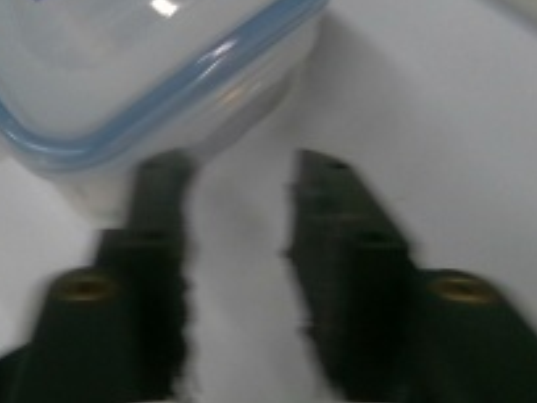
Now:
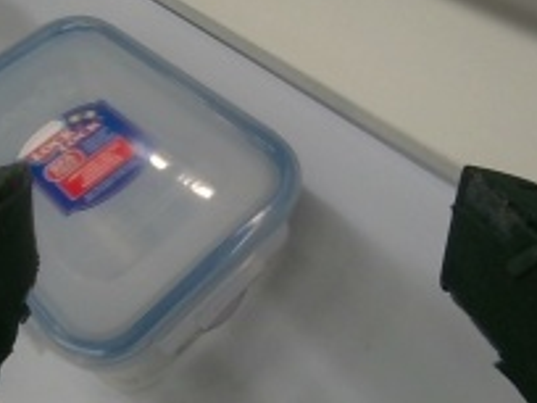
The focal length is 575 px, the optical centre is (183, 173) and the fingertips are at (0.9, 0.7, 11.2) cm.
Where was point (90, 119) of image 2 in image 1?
out of view
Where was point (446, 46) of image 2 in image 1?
out of view
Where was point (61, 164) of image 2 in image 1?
out of view
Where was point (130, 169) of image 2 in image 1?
out of view
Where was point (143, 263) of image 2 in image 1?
[125, 54]
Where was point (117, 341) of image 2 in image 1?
[82, 141]
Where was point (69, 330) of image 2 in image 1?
[24, 125]
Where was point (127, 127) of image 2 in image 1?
out of view
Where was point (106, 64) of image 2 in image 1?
out of view
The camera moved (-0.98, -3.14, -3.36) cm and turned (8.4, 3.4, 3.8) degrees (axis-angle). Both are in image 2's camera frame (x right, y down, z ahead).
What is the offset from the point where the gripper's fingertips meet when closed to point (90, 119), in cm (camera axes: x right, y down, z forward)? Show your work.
Same point in image 1: out of view, so can't triangulate
Estimated depth ≈ 19.0 cm
Right of the camera = (x − centre x) × depth ÷ focal length = (90 − 183) × 19.0 ÷ 575 = -3.1 cm
Down from the camera = (y − centre y) × depth ÷ focal length = (119 − 173) × 19.0 ÷ 575 = -1.8 cm
From the fingertips = (right, down, depth) − fingertips = (-3.1, -1.8, 19.0) − (0.9, 0.7, 11.2) = (-4.0, -2.5, 7.8) cm
Would closing now pinch that exact spot? no
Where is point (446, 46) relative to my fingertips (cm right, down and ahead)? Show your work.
Same point in image 1: out of view, so can't triangulate
Estimated depth ≈ 24.7 cm
Right of the camera = (x − centre x) × depth ÷ focal length = (446 − 183) × 24.7 ÷ 575 = 11.3 cm
Down from the camera = (y − centre y) × depth ÷ focal length = (46 − 173) × 24.7 ÷ 575 = -5.5 cm
From the fingertips = (right, down, depth) − fingertips = (11.3, -5.5, 24.7) − (0.9, 0.7, 11.2) = (10.4, -6.2, 13.5) cm
Would closing now pinch that exact spot? no
